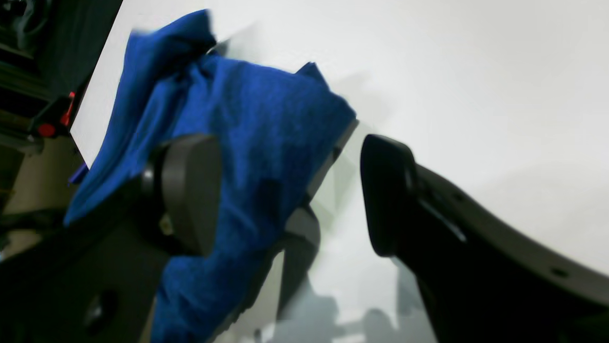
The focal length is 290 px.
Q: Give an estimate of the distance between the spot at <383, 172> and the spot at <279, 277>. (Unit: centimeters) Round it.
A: Straight line: 14 cm.
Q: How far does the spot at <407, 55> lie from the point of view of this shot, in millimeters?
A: It's 171 mm away.
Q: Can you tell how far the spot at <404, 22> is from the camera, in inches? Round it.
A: About 7 in from the camera.
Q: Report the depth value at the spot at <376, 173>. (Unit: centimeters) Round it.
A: Its depth is about 9 cm.
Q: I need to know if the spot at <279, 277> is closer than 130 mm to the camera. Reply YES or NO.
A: NO
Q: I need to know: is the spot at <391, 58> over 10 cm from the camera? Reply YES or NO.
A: YES
